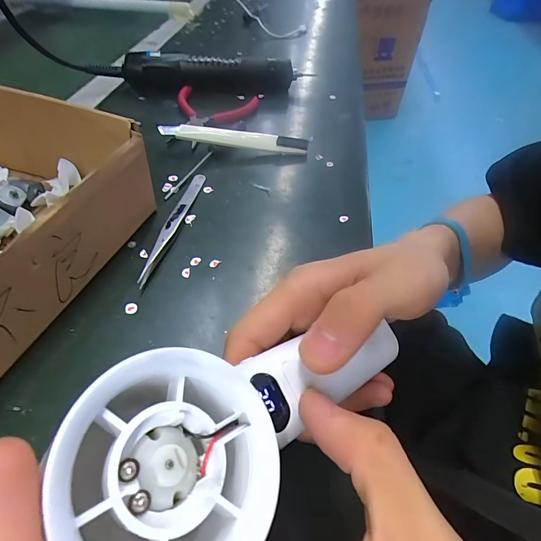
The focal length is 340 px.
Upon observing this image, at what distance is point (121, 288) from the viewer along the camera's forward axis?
0.23m

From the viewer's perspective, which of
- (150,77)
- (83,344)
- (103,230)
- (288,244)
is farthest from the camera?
(150,77)

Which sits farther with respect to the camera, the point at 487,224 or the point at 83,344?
the point at 487,224

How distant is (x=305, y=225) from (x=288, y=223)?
0.044 feet

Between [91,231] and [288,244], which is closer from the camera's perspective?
[91,231]

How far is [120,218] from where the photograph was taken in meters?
0.23

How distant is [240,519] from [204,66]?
1.431 feet

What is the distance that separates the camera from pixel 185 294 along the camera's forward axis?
228 millimetres

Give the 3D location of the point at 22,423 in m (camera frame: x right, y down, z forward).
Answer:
(-0.124, 0.076, 0.169)

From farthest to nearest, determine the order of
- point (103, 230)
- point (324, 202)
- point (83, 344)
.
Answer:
point (324, 202) > point (103, 230) > point (83, 344)

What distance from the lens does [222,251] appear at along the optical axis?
25.0cm

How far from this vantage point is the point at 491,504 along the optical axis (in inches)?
10.27

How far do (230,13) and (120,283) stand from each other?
0.62 meters

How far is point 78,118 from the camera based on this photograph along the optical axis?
0.24 meters

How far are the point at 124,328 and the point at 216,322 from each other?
56 millimetres

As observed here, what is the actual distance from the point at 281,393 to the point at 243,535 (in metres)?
0.05

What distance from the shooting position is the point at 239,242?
258 mm

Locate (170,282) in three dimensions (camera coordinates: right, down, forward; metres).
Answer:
(-0.069, 0.008, 0.232)

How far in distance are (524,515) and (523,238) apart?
0.22 meters

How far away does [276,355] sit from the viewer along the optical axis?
142 millimetres

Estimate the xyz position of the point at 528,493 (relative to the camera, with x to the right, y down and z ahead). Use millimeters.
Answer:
(201, 174, 264)

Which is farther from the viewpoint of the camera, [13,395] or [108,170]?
[108,170]

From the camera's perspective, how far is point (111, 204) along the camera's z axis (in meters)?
0.22
